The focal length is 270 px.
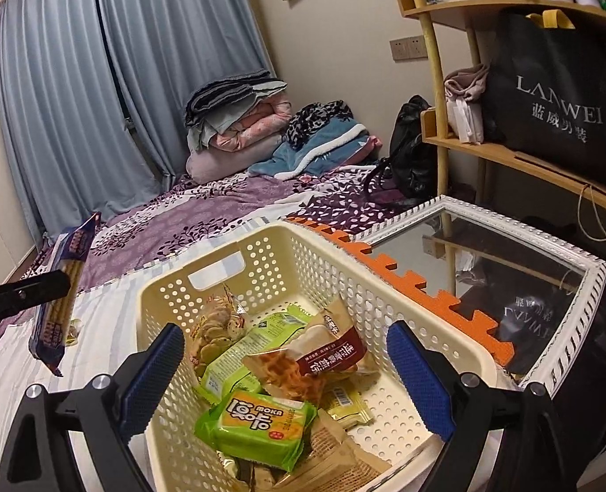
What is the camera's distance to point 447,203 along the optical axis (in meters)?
0.522

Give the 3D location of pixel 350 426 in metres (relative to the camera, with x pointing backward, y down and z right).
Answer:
(-0.187, 0.149, 0.042)

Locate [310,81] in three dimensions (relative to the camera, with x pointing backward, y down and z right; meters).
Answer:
(-1.335, -0.931, 0.058)

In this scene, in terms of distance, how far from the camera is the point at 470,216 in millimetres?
458

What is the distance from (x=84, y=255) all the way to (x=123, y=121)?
149.6cm

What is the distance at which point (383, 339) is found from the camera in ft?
0.674

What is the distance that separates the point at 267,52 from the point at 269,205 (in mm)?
1268

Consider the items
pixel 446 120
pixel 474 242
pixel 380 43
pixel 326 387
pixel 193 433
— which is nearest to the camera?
pixel 193 433

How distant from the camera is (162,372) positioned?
8.4 centimetres

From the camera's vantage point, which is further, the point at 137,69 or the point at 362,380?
the point at 137,69

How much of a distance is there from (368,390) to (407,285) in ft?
0.515

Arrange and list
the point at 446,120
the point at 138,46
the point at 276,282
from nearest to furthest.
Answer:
the point at 276,282, the point at 446,120, the point at 138,46

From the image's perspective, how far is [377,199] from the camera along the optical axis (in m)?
0.805

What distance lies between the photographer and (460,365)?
5.32 inches

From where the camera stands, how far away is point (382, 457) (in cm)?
15.9

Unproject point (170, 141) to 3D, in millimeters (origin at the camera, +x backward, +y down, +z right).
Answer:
(-1444, -649, -804)

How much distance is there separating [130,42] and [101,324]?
162.8 cm

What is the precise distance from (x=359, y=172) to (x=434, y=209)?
0.570 meters

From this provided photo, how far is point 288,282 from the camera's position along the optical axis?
0.352 metres

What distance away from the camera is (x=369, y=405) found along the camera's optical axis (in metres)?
0.206

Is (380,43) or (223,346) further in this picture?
(380,43)

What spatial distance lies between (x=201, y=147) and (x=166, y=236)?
0.630 m

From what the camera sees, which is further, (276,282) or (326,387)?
(276,282)
